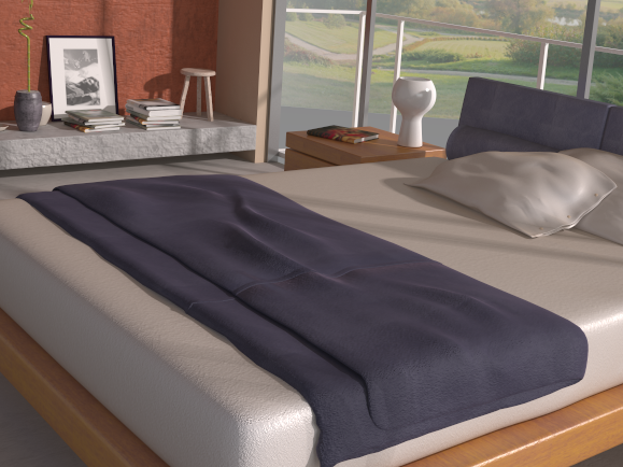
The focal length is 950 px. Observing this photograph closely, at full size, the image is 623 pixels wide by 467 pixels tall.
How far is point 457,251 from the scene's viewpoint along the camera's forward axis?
3106 mm

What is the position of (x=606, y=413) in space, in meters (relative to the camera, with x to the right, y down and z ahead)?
(0.82, 0.50, 2.63)

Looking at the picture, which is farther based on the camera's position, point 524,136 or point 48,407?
point 524,136

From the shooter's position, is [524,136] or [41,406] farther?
[524,136]

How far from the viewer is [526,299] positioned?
2.70 metres

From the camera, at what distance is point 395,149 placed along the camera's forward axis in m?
4.69

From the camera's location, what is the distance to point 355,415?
82.8 inches

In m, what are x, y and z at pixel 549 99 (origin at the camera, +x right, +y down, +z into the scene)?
(1.05, -0.59, 4.13)

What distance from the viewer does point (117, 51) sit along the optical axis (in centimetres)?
656

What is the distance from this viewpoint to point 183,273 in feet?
8.91

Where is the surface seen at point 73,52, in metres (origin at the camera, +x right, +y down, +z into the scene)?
(-1.56, -1.19, 6.36)

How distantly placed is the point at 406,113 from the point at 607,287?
206 cm

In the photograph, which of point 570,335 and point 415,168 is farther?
point 415,168

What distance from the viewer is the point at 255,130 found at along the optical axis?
669cm

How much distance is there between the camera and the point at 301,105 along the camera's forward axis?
23662mm

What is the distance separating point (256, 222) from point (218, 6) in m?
4.15

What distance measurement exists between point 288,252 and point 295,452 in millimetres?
937

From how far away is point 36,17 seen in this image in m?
6.19

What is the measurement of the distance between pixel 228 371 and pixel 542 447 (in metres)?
0.88

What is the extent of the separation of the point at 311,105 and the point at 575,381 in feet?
70.2

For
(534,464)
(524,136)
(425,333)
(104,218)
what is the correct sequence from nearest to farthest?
(425,333), (534,464), (104,218), (524,136)

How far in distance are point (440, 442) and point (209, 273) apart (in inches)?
31.4

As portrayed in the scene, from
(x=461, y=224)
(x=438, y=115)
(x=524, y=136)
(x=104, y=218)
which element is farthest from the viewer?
(x=438, y=115)
